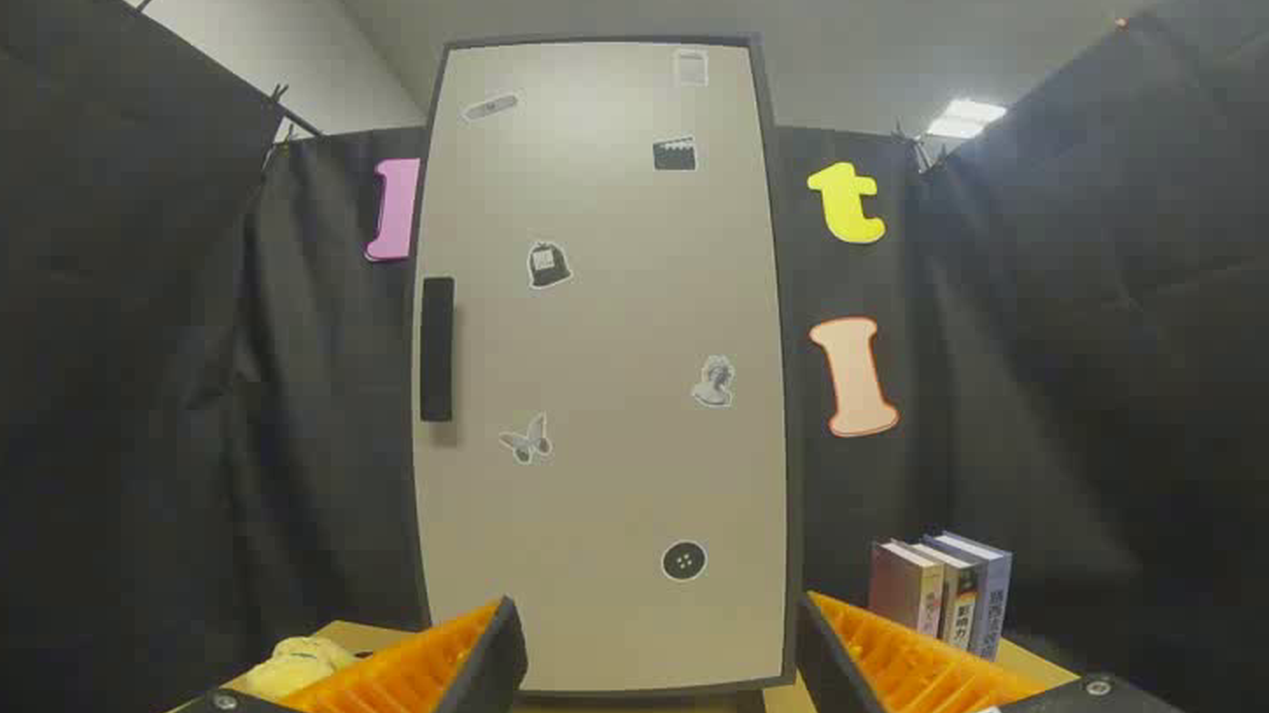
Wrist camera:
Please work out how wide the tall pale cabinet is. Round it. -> ~34 cm
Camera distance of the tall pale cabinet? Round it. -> ~51 cm
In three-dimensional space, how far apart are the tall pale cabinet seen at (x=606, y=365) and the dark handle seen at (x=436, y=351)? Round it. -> ~16 cm
